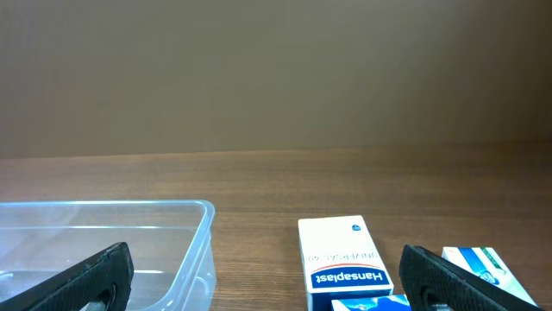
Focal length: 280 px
Operator: Up or down relative to the camera picture to get the arm pointing at the box at (346, 273)?
a) down
b) up
Robot: a) down
Operator: how far forward along the tool axis is the box at (346, 273) relative to the finger tips
a) 63 mm
b) 31 mm
c) 262 mm
d) 129 mm
Robot: d) 129 mm
Operator: From the wrist camera view, is the box at (346, 273) on the gripper's left side?
a) Yes
b) No
Robot: b) No
